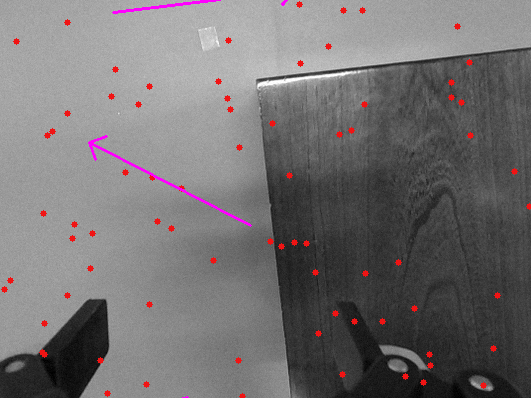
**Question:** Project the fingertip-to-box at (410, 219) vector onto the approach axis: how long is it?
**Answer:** 7.3 inches or so.

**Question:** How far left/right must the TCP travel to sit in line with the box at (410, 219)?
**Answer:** 6.3 inches to the right, more or less.

